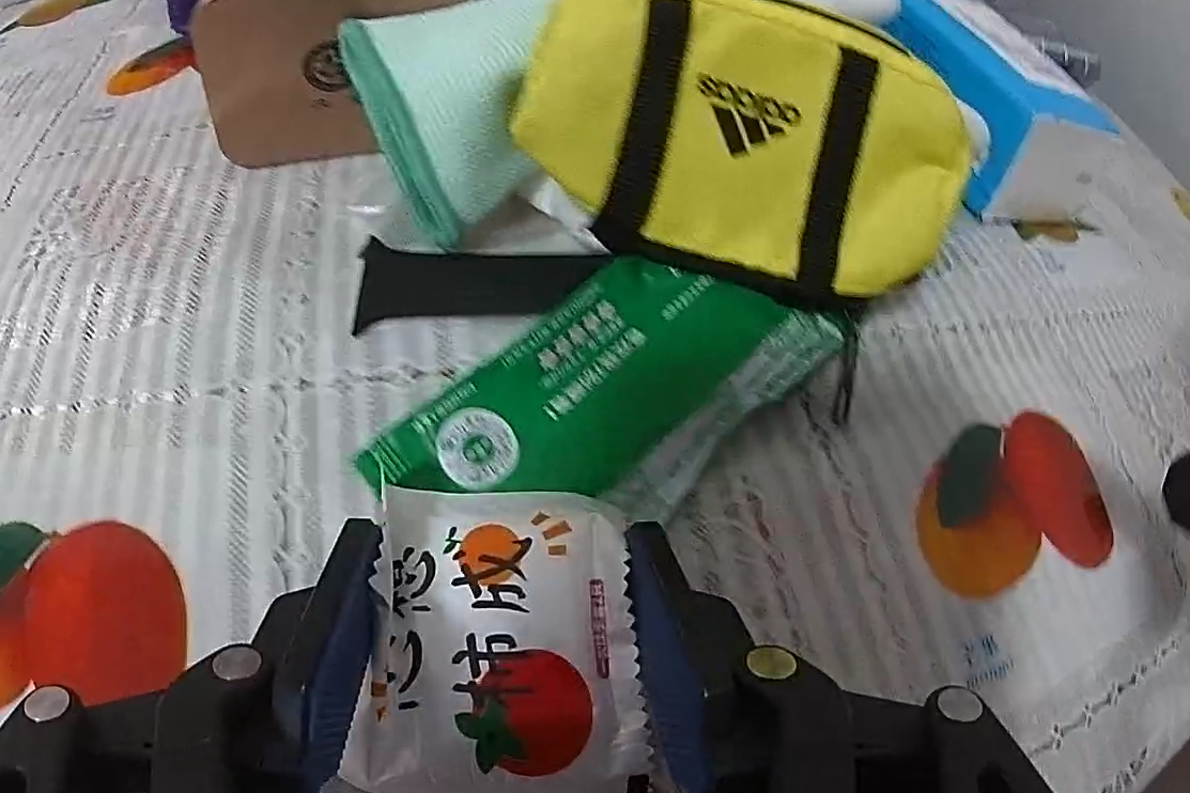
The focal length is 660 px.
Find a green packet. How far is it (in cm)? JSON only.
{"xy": [616, 398], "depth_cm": 13.5}
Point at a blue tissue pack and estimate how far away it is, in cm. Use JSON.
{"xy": [1049, 181], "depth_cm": 18.7}
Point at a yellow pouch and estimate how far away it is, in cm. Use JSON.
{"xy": [765, 142], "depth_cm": 13.2}
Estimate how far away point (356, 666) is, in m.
0.09
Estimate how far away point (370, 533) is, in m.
0.11
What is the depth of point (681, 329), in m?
0.14
